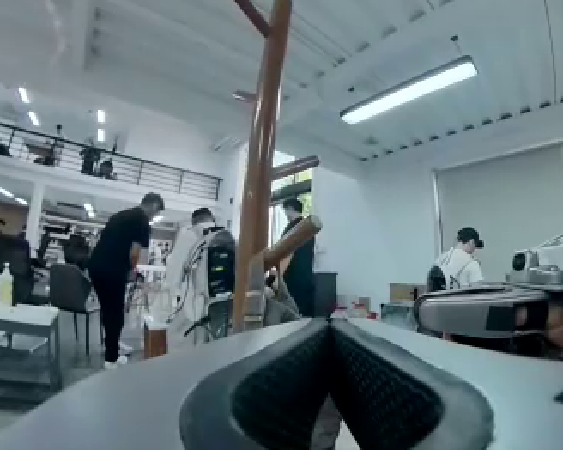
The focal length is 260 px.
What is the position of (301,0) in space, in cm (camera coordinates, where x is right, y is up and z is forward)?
(7.7, 144.4, 131.5)

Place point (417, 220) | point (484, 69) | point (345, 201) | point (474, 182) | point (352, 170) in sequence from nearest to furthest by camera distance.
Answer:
1. point (484, 69)
2. point (474, 182)
3. point (417, 220)
4. point (352, 170)
5. point (345, 201)

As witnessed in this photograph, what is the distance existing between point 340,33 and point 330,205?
334.3cm

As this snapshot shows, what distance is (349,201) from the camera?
4.324 metres

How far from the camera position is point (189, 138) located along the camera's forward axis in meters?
5.768

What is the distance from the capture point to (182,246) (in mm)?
1827

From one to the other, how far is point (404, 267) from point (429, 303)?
12.373 ft

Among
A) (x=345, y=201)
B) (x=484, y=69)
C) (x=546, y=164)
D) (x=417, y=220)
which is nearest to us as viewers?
(x=484, y=69)

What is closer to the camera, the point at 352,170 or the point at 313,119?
the point at 313,119

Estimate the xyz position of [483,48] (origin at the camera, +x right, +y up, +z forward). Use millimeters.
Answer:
(1549, 1364, 1358)

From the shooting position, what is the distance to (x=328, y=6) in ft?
4.355

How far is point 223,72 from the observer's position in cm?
213.5

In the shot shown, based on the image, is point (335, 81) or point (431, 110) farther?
point (431, 110)

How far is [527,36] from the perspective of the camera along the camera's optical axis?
1.092 meters

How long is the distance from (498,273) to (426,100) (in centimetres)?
234.9

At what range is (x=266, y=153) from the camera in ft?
0.991

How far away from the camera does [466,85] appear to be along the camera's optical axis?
1.832 m

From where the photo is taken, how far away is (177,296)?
1842mm

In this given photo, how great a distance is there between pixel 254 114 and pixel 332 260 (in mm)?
4486

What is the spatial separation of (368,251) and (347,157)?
1.547 m

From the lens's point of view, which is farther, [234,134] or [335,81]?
[234,134]

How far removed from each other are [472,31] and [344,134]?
6.746ft

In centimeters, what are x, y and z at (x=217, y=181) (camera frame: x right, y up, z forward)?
(-154.3, 101.7, 611.3)
